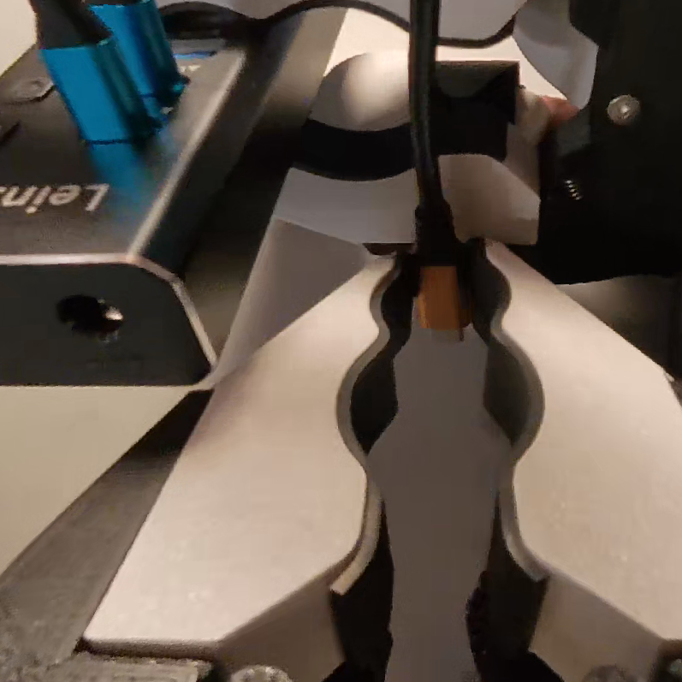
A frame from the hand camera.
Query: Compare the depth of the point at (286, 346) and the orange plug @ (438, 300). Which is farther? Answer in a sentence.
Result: Looking at the point at (286, 346) and the orange plug @ (438, 300), the one further back is the orange plug @ (438, 300).
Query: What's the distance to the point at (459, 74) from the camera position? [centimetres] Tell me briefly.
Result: The point at (459, 74) sits 15.0cm from the camera.
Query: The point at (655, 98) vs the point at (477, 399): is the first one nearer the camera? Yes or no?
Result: Yes
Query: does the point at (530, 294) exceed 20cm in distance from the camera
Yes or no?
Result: No
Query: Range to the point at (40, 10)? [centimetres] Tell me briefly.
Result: The point at (40, 10) lies at roughly 9.2cm from the camera.
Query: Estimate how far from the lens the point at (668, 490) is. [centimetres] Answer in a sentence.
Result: The distance from the camera to the point at (668, 490) is 7.5cm.
